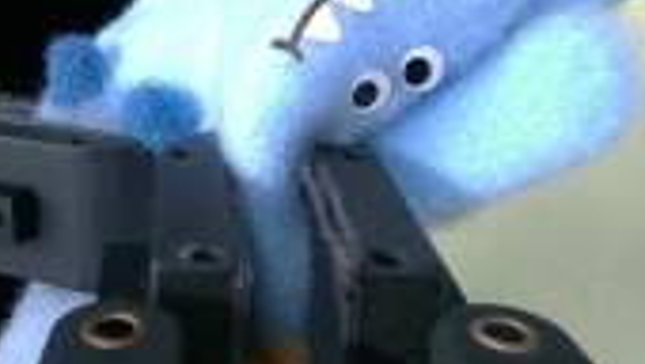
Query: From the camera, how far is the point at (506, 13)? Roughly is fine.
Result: 94 mm
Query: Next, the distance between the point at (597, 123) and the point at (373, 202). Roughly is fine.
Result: 29 mm
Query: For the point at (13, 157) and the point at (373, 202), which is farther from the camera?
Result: the point at (13, 157)
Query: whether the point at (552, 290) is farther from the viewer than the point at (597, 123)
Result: yes
